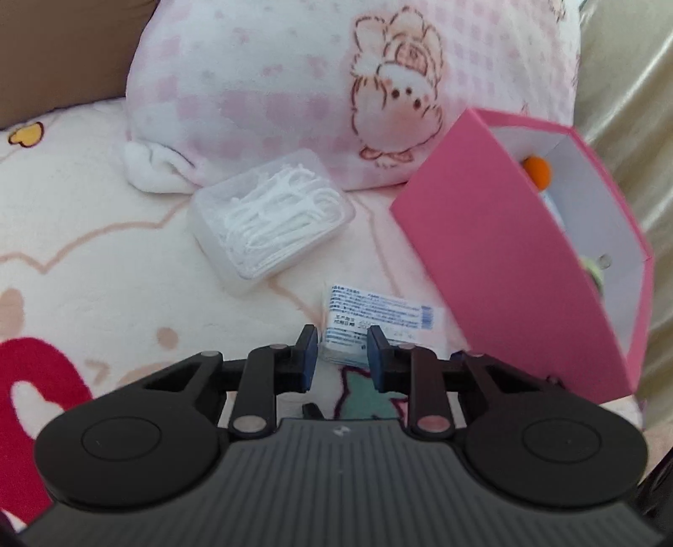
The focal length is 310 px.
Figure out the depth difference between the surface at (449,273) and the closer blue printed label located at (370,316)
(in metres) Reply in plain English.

The depth gap between the blue printed label located at (370,316) and the farther surface at (449,273) is 0.043 m.

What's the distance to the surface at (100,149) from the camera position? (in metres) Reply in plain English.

Measured from the camera, the surface at (100,149) is 0.168 m away.

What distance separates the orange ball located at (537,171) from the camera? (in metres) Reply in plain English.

Seen from the camera, the orange ball located at (537,171) lies at a depth of 0.304 m.

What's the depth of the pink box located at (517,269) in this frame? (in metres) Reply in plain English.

The pink box located at (517,269) sits 0.165 m from the camera.

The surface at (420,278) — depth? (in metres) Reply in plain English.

Looking through the camera, the surface at (420,278) is about 0.226 m away.

